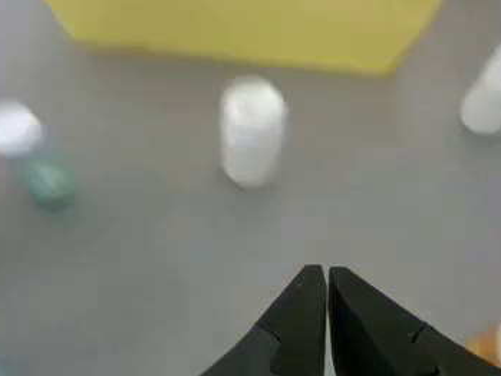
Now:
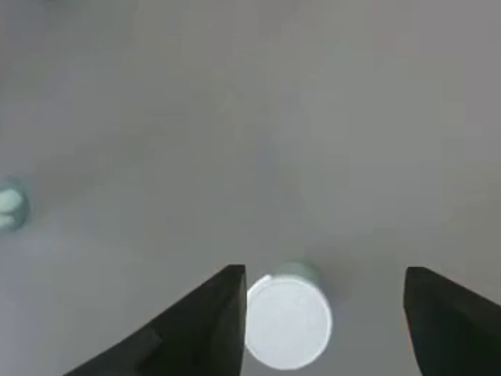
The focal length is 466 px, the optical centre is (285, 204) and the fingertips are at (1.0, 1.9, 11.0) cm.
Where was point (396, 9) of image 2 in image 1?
[316, 227]
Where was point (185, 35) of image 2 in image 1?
[159, 243]
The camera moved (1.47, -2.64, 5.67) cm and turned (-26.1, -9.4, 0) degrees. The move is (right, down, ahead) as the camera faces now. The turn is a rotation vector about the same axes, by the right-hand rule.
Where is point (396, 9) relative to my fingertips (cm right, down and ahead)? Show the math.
In image 1: (316, 227)
Lens distortion: small
Corrected for the turn = (316, 227) rotated by (26.1, 9.4, 0) degrees = (402, 1)
Disparity in y = 1 − 9 = -8 px, too small to triangulate
Depth ≈ 18.6 cm
Right of the camera = (x − centre x) × depth ÷ focal length = (396 − 285) × 18.6 ÷ 466 = 4.4 cm
Down from the camera = (y − centre y) × depth ÷ focal length = (9 − 204) × 18.6 ÷ 466 = -7.8 cm
From the fingertips = (right, down, depth) − fingertips = (4.4, -7.8, 18.6) − (1.0, 1.9, 11.0) = (3.4, -9.7, 7.6) cm
Would closing now pinch that exact spot? no
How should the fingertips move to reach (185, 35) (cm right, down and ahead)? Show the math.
In image 1: (159, 243)
Lens distortion: small
Corrected for the turn = (159, 243) rotated by (26.1, 9.4, 0) degrees = (234, 24)
Disparity in x = 234 − 185 = 49 px
Pixels from centre = 234 − 285 = -51 px
Depth = (focal length × move right − pixels from centre × move ahead) ÷ disparity = (466 × 1.47 − (-51) × 5.67) ÷ 49 = (685.02 − (-289.17)) ÷ 49 = 974.19 ÷ 49 = 19.9 cm
Right of the camera = (x − centre x) × depth ÷ focal length = (185 − 285) × 19.9 ÷ 466 = -4.3 cm
Down from the camera = (y − centre y) × depth ÷ focal length = (35 − 204) × 19.9 ÷ 466 = -7.2 cm
From the fingertips = (right, down, depth) − fingertips = (-4.3, -7.2, 19.9) − (1.0, 1.9, 11.0) = (-5.3, -9.1, 8.9) cm
Would closing now pinch that exact spot? no
